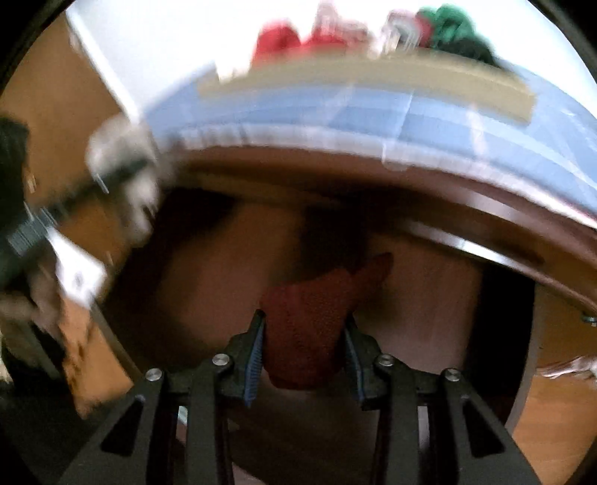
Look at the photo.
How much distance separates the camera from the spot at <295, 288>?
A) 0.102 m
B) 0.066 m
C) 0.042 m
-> A)
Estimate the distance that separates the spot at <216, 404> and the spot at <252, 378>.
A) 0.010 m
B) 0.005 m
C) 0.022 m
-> C)
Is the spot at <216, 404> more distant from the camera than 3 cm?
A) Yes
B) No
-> A)
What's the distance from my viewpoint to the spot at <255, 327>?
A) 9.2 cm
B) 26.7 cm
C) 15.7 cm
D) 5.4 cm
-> A)
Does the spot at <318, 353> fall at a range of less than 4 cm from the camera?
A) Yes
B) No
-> B)
